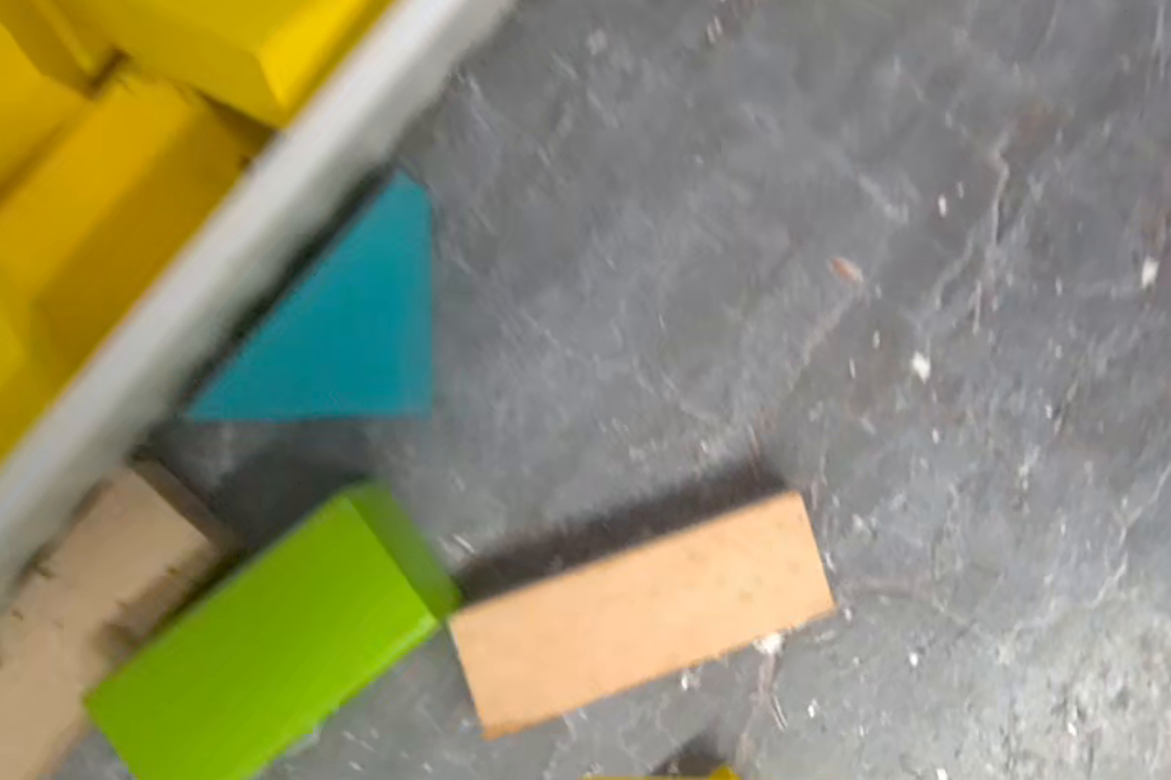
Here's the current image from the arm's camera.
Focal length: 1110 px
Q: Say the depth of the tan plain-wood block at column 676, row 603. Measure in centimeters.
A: 21.8
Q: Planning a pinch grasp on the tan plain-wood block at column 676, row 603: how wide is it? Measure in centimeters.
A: 2.4
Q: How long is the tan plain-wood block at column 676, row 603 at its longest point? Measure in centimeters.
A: 7.3
